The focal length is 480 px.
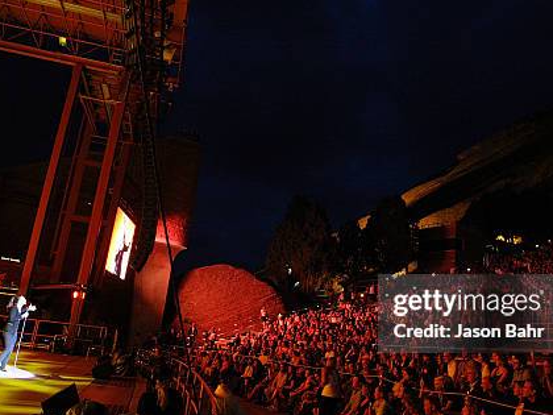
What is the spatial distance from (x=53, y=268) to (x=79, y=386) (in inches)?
441

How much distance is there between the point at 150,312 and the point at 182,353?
8.40 metres

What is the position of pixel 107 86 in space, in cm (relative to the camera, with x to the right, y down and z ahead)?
(-706, -506, 2076)

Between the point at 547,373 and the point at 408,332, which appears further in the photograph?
the point at 408,332

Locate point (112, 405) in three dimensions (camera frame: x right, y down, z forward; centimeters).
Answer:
(-274, 332, 810)

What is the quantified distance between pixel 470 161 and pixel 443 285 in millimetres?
44663

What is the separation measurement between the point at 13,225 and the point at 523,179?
42.0 metres

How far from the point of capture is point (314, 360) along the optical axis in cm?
1232

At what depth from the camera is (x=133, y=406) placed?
8332 mm

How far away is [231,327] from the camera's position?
1121 inches

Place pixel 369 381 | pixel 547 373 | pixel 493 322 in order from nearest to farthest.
pixel 547 373, pixel 369 381, pixel 493 322

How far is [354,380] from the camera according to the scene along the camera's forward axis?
8626 mm

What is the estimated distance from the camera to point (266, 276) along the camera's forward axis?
1412 inches

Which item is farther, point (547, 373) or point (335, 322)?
point (335, 322)

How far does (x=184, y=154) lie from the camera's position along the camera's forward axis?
30414mm

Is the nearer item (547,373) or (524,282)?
(547,373)

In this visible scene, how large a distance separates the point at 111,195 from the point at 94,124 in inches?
132

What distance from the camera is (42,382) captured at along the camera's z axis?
887 centimetres

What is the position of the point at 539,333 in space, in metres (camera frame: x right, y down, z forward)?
(7.91, 3.81, 13.83)

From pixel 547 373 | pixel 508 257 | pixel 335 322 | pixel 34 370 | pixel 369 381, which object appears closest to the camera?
pixel 547 373

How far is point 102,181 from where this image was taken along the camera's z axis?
1924 cm

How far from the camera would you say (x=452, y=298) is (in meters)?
17.0

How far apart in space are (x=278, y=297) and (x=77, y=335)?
567 inches
